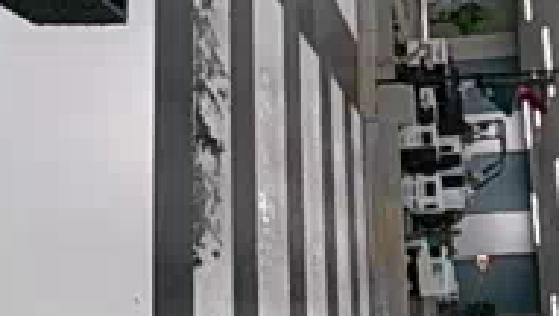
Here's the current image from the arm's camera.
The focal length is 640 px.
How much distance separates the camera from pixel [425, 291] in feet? Its depth is about 29.2 feet.
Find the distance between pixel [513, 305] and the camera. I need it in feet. It's about 46.7 feet away.
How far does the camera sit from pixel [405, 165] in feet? That's 30.7 feet.
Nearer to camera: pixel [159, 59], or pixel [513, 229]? Pixel [159, 59] is closest.
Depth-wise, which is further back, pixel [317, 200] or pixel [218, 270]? Pixel [317, 200] lies farther out.
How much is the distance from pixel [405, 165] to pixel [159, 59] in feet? About 24.2 feet, straight-line.
